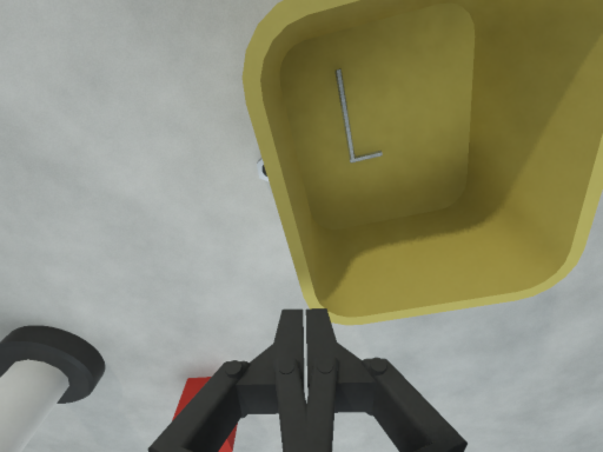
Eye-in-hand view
<question>For the log: distance between the spot at 212,50 and the bin seen at 446,139 in centimetres? Round it. Digits only.</question>
<answer>14</answer>
<question>The spot at 212,50 or the spot at 433,223, which one's closer?</question>
<answer>spot at 212,50</answer>
<question>Could you estimate how far the bin seen at 446,139 is from the camera in centimetres? Round it. Digits only.</question>
<answer>17</answer>
<question>For this image, determine the depth of the hex key seen at 348,123. [centimetres] Round it. Digits only.</question>
<answer>17</answer>
<question>distance from camera to the spot at 130,88 in centimetres? Round it. Digits only.</question>
<answer>16</answer>
<question>what is distance of the spot at 492,184 to the camera
[centimetres] Round it. Digits only.</question>
<answer>16</answer>
<question>So how far is the hex key seen at 348,123 from the spot at 433,223 in centimetres? Round it. Digits only.</question>
<answer>8</answer>
